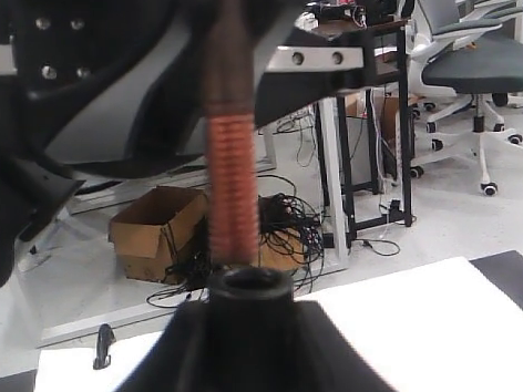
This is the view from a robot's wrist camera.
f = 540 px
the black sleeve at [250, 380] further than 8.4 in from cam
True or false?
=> False
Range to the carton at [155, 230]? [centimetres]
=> 201 cm
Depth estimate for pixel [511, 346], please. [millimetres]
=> 620 mm
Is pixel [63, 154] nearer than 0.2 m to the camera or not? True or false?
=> True
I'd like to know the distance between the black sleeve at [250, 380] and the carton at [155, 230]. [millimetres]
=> 1949 mm
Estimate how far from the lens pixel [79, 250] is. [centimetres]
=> 246 cm
